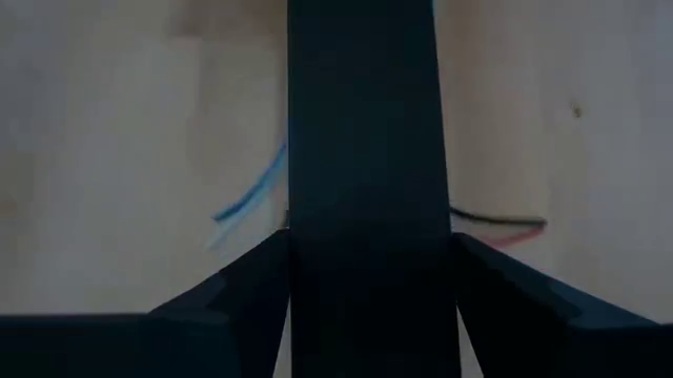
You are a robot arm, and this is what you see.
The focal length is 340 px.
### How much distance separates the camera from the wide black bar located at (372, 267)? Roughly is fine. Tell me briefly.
Maybe 94 millimeters.

